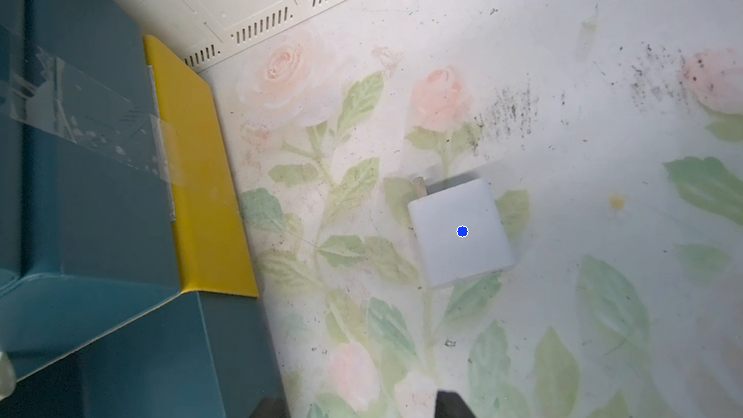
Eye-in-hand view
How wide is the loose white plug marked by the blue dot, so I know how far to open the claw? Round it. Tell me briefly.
Best guess: 5 centimetres.
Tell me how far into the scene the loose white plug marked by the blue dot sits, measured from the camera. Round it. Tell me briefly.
20 centimetres or so.
